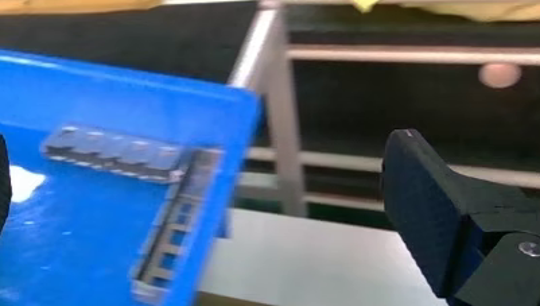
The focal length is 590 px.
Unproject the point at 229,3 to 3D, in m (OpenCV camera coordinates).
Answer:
(-0.048, -0.174, 0.678)

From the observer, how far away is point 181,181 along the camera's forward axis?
1.421 ft

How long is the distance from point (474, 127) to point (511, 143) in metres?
0.08

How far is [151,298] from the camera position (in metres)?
0.38

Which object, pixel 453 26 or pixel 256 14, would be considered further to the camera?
pixel 453 26

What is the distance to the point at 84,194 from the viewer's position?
0.45 metres

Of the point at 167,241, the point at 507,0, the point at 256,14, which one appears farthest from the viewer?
the point at 507,0

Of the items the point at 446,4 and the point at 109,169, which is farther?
the point at 446,4

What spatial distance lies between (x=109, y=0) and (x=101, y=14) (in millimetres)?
25

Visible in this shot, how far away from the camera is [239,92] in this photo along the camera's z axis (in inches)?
16.72

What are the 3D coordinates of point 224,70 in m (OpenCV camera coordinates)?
(-0.047, -0.082, 0.580)

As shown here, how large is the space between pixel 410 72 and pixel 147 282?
1.24 m

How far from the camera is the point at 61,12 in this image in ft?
2.30

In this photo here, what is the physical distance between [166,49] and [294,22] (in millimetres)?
458

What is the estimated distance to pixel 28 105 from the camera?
481mm

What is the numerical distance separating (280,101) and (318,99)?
72.2 centimetres

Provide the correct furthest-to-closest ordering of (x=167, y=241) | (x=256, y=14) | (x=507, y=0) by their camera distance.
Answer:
(x=507, y=0) > (x=256, y=14) > (x=167, y=241)

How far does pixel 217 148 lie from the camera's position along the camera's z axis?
44.9 centimetres

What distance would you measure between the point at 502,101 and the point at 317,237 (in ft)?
2.84

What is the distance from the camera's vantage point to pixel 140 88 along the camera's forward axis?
0.44m

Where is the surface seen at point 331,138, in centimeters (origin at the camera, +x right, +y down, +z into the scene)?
(13.0, -3.4, 135.0)

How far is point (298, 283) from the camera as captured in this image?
0.66 m

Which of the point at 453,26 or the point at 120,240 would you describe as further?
the point at 453,26
